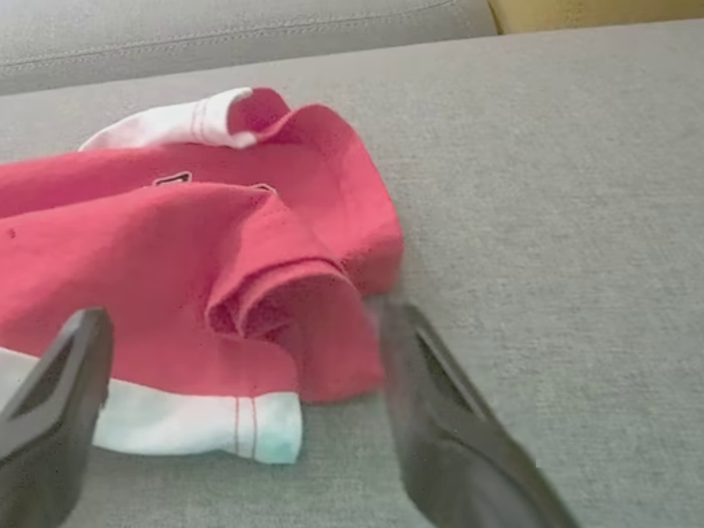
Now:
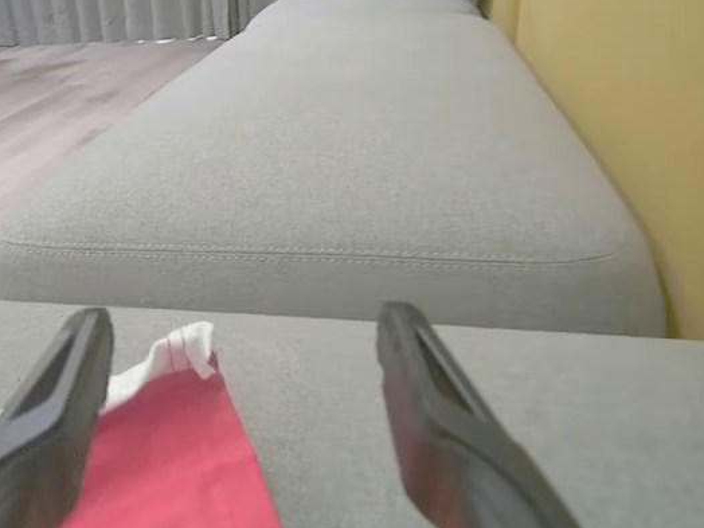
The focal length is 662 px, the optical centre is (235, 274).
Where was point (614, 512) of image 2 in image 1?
[401, 107]
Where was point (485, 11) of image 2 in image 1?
out of view
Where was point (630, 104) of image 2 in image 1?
out of view
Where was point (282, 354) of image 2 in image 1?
[188, 77]
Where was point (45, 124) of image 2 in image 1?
out of view
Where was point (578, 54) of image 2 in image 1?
out of view
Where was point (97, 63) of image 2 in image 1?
out of view
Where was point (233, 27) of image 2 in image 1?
out of view
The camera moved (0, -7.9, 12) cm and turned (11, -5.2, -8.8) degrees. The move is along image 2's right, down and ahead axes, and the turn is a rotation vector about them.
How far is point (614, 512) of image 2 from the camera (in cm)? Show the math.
Same point in image 1: (401, 107)
Lens distortion: small
With the camera's turn undone = (401, 107) rotated by (-11, 5.2, 8.8) degrees = (475, 266)
Parallax in y = 266 − 512 = -246 px
Pixels from centre = 266 − 274 = -8 px
Depth = (focal length × move down − pixels from centre × move ahead) / parallax = (662 × (-7.9) − (-8) × 12) / (-246) = (-5229.8 − (-96)) / (-246) = -5133.8 / (-246) = 20.9 cm
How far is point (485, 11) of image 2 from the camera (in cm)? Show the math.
Same point in image 1: out of view, so can't triangulate
Depth ≈ 160.1 cm
